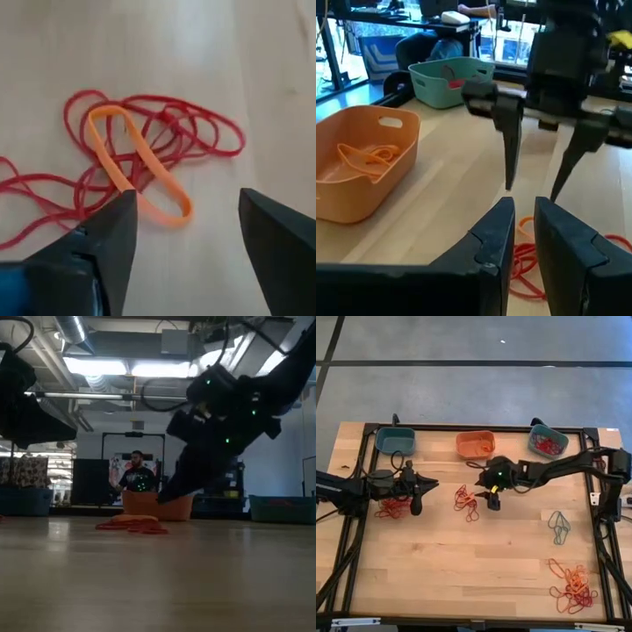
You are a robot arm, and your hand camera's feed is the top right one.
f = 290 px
The orange basket near (343, 171), relative to the gripper: left side or right side? Return JSON.
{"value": "left"}
Compute the distance along the gripper's forward axis from the finger tips to the orange basket near (343, 171). [metres] Return JSON.
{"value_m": 0.213}
